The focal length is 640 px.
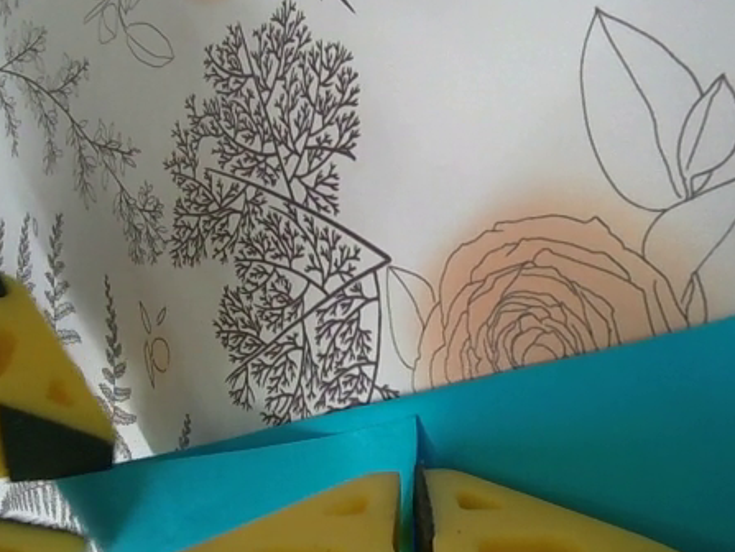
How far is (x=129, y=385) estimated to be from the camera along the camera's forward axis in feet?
0.502

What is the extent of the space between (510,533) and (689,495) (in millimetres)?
21

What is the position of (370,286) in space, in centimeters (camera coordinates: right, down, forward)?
(0.1, 0.2, 10.3)

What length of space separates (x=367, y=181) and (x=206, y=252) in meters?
0.044

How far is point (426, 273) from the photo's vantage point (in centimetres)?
9.6

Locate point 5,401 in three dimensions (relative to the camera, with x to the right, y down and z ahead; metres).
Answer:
(-0.062, 0.022, 0.114)

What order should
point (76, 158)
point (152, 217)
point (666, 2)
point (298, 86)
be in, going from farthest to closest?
point (76, 158), point (152, 217), point (298, 86), point (666, 2)

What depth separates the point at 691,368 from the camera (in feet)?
0.231

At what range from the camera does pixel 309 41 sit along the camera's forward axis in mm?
109

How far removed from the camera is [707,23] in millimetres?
68

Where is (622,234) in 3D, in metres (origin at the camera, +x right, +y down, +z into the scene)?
(0.031, -0.005, 0.076)

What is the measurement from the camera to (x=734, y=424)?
0.223ft

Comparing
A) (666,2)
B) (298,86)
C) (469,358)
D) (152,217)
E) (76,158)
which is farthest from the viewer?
(76,158)

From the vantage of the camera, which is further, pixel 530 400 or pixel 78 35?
pixel 78 35

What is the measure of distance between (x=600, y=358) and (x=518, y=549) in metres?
0.024

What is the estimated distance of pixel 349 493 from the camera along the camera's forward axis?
83 millimetres

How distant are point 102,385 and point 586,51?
0.446ft

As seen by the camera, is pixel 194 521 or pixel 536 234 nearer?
pixel 536 234

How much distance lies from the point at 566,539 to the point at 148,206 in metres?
0.112

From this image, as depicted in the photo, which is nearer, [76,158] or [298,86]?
[298,86]

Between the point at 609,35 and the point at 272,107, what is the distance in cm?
6.2

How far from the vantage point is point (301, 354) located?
0.114 metres

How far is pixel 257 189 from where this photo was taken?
120 mm
